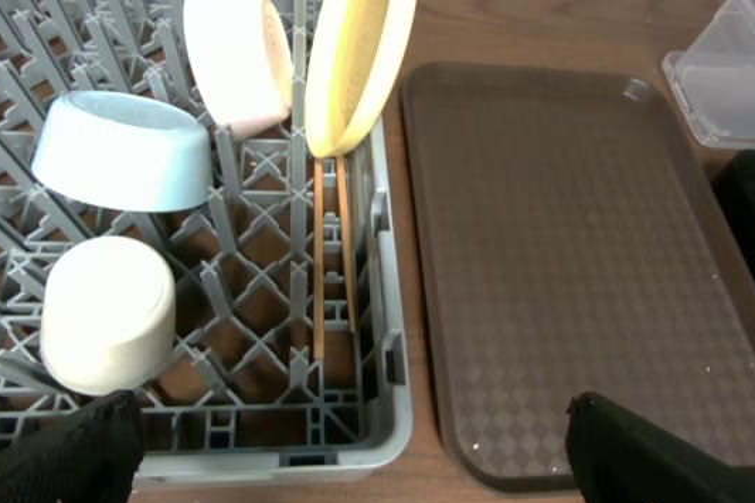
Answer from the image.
Determine the lateral and vertical displacement of the end effector required to align it with the white cup at pixel column 122, row 157 in the gripper's frame. Reply in plain English. Needs 5.4 inches to the left and 0.1 inches up to point at the white cup at pixel column 122, row 157.
Give the sideways, vertical and forward/back distances from the fingertips to the yellow plate at pixel column 364, row 26. Reply in plain English. Roughly 0.4 inches to the right, 2.9 inches up and 10.1 inches forward.
From the fingertips, how far forward (along the gripper axis) is the white cup at pixel column 122, row 157? Tell me briefly. Looks like 8.0 inches.
